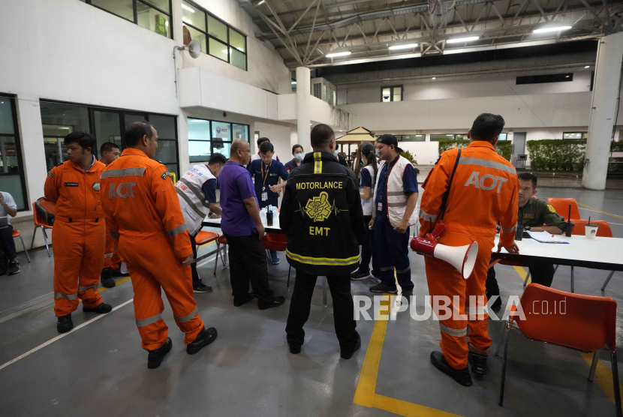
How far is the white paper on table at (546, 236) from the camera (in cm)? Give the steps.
Endpoints: (524, 232), (569, 243)
Actual size ≈ 44.8 cm
Size in the image = √((569 − 524)² + (243 − 232)²) = 46 px
Focal length ≈ 310 px
Distance = focal length × actual size ÷ size in the image = 310 × 44.8 ÷ 46 = 301.9 cm
